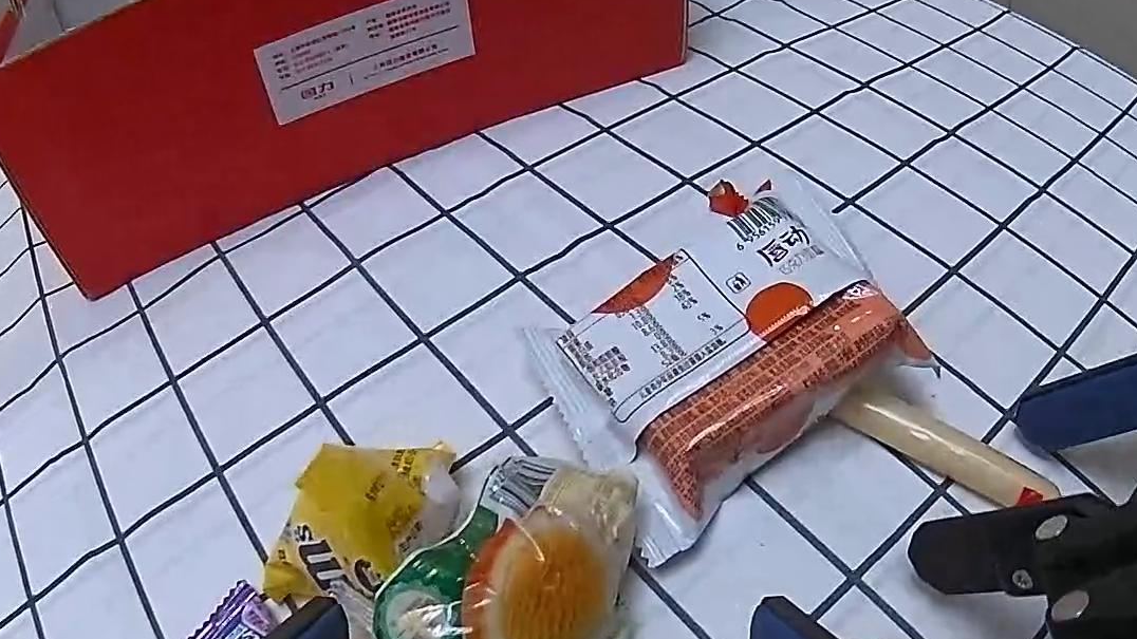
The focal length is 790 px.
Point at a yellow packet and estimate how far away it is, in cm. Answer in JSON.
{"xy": [367, 506], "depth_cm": 15.9}
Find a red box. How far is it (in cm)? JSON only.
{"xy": [226, 48], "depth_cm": 22.7}
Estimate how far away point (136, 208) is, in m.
0.257
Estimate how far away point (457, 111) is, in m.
0.293
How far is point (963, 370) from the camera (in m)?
0.213
